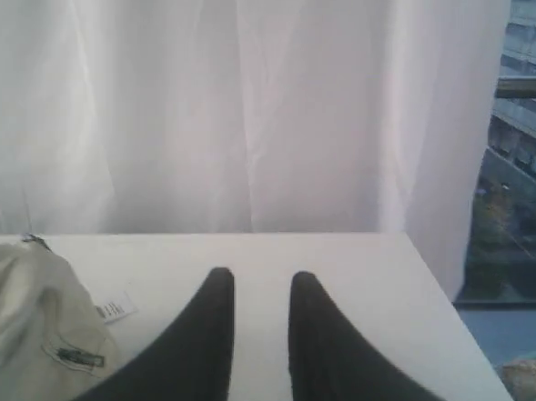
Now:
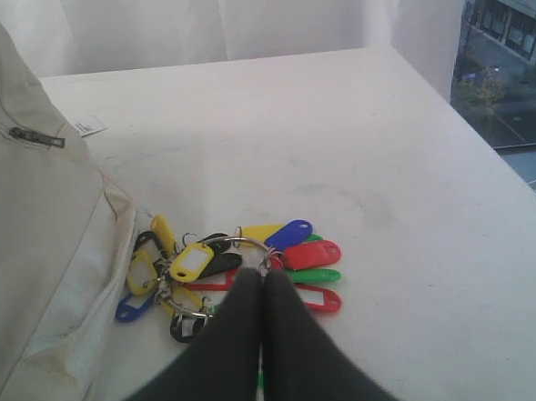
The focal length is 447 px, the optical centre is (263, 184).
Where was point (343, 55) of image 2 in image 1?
[360, 239]
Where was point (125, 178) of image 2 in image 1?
hidden
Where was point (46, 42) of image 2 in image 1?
[89, 198]
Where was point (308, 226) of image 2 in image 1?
out of view
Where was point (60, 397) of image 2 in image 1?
out of view
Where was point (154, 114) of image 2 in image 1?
[181, 294]
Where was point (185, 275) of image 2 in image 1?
out of view
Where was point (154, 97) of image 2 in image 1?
[182, 272]
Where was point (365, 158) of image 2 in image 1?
hidden
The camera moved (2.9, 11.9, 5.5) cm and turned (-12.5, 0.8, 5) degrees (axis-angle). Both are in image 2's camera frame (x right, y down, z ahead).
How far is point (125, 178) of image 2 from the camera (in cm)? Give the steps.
Match in image 1: hidden, so can't triangulate
Depth by eye ≈ 47.1 cm
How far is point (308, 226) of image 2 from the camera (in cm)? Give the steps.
Match in image 1: out of view, so can't triangulate
Depth by eye ≈ 37.0 cm
